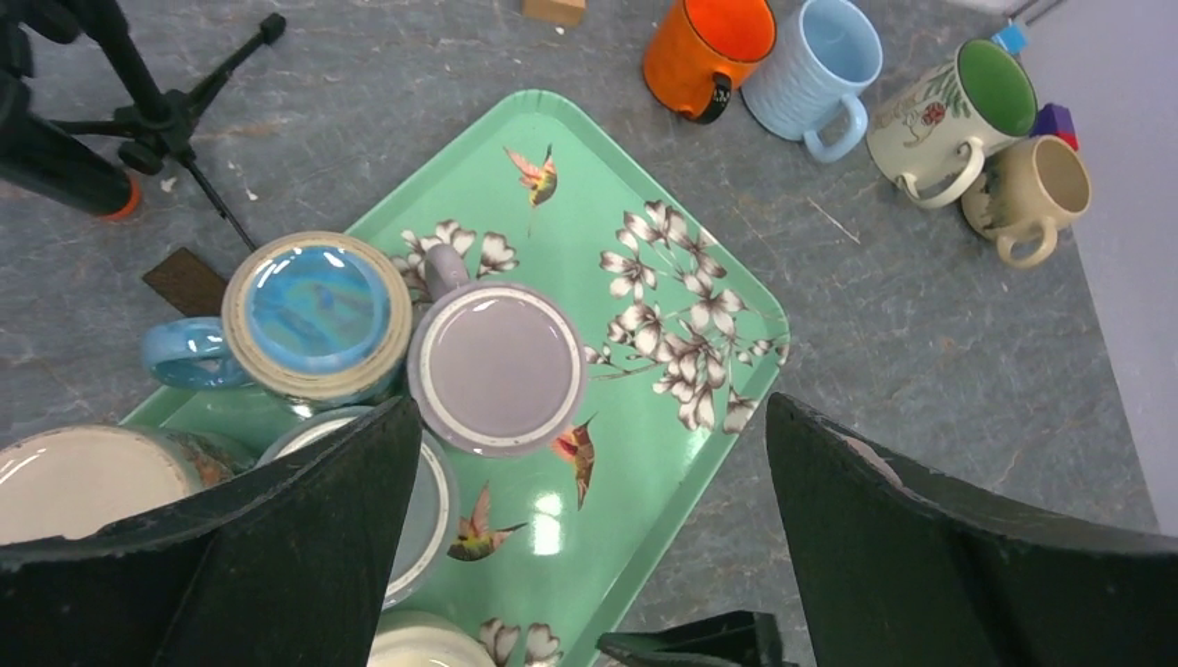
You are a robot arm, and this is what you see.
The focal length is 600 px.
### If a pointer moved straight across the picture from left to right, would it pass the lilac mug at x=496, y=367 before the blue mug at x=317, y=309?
No

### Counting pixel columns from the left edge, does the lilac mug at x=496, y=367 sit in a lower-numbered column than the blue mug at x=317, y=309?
No

